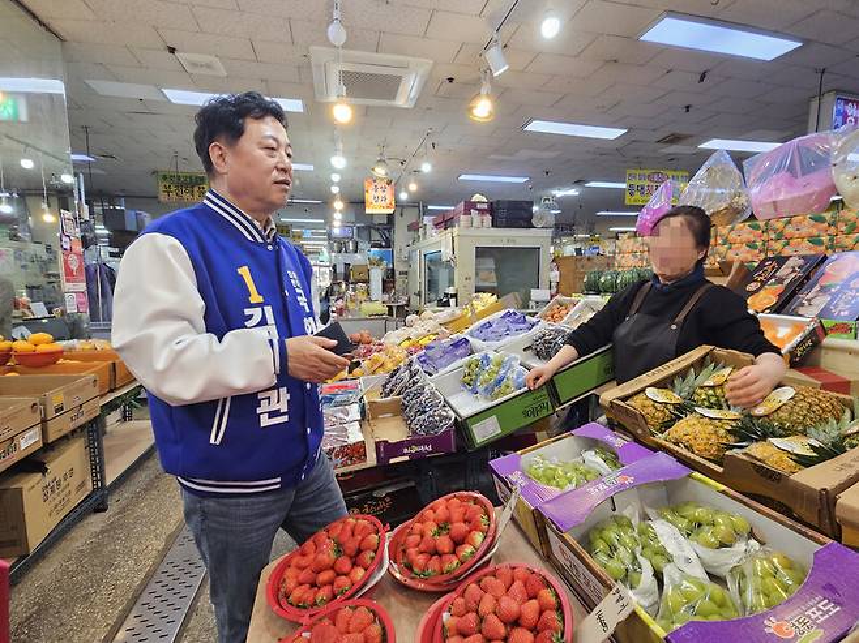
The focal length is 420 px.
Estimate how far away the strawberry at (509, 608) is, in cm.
85.0
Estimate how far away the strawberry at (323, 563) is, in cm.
108.9
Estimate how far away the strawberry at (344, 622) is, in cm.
89.6
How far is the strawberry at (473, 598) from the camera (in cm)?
91.1
